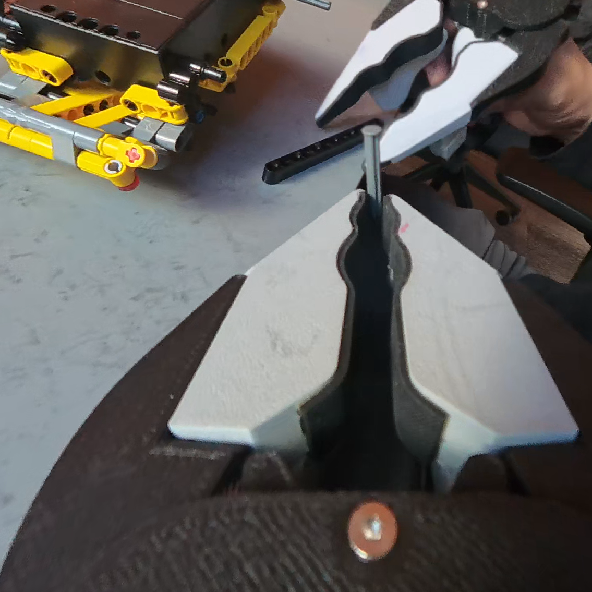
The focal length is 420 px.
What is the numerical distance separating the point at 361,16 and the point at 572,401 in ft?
1.424

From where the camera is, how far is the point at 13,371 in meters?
0.133

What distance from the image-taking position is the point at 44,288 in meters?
0.148

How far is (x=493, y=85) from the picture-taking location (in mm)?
189

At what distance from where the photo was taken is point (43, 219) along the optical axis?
16.2cm

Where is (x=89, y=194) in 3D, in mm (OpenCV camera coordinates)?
(-75, -40, 173)

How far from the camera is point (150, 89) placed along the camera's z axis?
0.165 metres

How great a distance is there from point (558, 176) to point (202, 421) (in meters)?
0.404

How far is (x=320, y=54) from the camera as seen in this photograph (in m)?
0.301

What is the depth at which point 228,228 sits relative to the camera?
180 millimetres

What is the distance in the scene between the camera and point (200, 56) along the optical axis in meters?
0.174

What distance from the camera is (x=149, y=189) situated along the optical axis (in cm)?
18.1

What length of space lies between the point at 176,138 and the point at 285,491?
14.3 cm

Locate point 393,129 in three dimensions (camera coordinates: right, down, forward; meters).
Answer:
(0.051, -0.088, 0.205)

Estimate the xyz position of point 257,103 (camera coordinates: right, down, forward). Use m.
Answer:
(-0.021, -0.113, 0.239)
